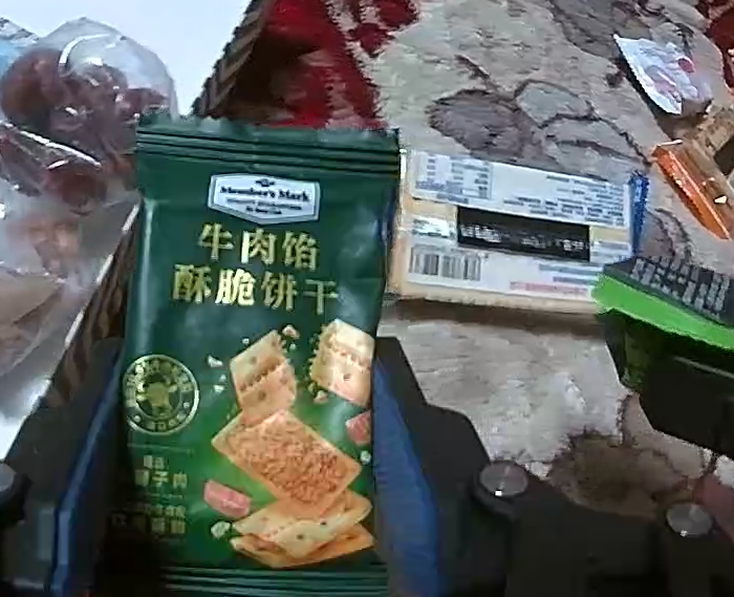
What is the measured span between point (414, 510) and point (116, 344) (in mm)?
60

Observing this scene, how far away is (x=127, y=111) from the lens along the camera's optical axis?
0.178 meters

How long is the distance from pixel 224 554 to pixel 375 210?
6.9 centimetres

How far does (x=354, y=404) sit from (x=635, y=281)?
0.067 metres

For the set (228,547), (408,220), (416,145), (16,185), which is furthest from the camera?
(416,145)

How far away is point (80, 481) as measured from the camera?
79 millimetres

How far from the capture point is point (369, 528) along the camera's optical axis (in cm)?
11.0

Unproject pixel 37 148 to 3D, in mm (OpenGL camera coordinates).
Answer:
(-100, 44, -174)

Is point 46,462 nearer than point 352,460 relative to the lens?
Yes

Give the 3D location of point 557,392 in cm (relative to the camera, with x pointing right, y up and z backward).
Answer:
(7.7, -3.9, -25.1)

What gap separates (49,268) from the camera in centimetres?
17.5

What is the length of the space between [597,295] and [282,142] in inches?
2.91

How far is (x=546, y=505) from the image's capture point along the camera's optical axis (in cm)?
8.2

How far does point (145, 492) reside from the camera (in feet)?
0.335

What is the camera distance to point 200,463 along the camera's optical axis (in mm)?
105

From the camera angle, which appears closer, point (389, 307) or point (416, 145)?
point (389, 307)

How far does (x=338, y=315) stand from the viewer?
4.59 inches

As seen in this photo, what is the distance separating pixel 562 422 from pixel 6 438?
0.200 meters

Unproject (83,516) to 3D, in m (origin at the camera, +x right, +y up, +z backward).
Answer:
(-0.037, -0.031, -0.078)

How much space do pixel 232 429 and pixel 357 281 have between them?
3.5 centimetres

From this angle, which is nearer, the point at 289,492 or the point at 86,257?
the point at 289,492

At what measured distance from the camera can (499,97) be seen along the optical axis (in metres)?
0.314

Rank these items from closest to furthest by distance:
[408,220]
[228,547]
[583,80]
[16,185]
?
[228,547] → [16,185] → [408,220] → [583,80]
